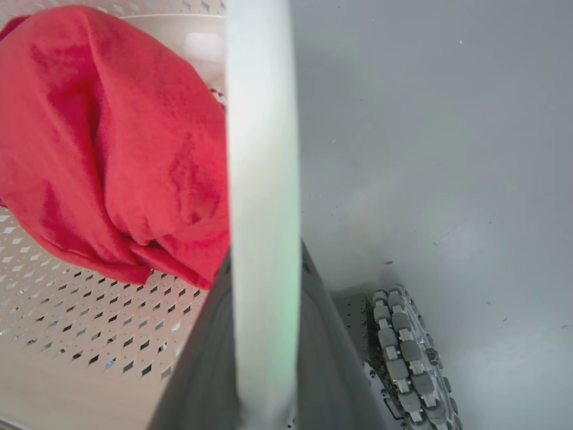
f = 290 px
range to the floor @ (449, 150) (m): 0.407
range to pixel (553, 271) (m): 0.439
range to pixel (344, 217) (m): 0.460
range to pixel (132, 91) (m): 0.168
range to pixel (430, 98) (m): 0.391
